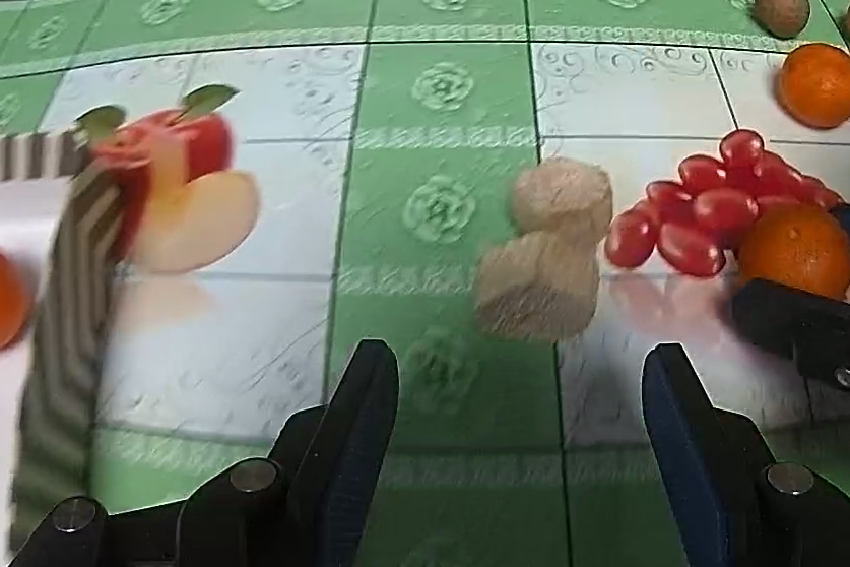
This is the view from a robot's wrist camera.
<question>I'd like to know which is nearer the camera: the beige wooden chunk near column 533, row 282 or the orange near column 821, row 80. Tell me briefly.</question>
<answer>Going with the beige wooden chunk.</answer>
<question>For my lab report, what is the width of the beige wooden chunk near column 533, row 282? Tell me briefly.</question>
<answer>Somewhere near 1.1 in.</answer>
